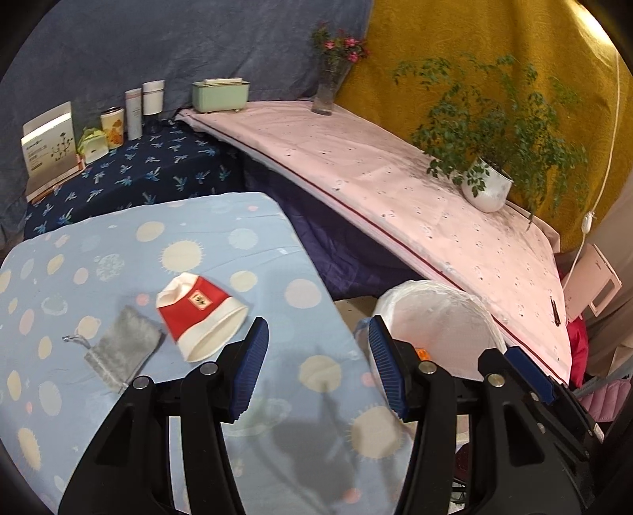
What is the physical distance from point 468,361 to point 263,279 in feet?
1.251

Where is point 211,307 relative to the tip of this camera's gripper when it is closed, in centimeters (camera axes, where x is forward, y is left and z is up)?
(10.0, 10.9, -1.7)

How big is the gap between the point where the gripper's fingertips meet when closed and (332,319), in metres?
0.171

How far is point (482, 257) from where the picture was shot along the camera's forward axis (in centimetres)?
42.1

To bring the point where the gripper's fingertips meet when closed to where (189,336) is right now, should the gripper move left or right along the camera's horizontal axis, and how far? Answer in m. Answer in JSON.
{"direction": "left", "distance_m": 0.120}

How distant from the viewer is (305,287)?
0.319 meters

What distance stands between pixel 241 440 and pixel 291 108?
108.6 cm

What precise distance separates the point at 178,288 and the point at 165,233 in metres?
0.141

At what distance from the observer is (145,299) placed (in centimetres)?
24.5

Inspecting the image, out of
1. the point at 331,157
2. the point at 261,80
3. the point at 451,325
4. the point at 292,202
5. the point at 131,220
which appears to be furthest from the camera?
the point at 261,80

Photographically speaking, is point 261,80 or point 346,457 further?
point 261,80

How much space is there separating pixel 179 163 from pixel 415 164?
0.710m

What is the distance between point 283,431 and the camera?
188mm

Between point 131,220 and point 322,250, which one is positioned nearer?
point 131,220

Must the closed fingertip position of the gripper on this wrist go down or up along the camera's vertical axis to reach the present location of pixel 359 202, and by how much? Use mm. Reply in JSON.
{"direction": "up", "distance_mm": 134}

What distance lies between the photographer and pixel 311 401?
0.216 meters

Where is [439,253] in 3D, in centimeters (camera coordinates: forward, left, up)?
(38.2, -21.1, 0.5)

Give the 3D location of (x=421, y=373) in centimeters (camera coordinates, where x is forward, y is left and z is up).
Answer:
(7.2, -3.6, -4.1)

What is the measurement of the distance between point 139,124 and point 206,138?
288 millimetres

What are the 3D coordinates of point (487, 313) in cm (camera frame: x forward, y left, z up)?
(32.7, -28.4, -9.5)

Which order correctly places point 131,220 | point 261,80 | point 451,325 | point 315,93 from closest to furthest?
1. point 131,220
2. point 451,325
3. point 261,80
4. point 315,93

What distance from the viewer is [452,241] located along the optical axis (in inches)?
16.81

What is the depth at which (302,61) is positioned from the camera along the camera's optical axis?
2.800 feet

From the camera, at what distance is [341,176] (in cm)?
47.3

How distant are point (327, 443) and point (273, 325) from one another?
0.476ft

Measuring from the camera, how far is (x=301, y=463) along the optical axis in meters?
0.168

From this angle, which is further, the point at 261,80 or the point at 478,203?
the point at 261,80
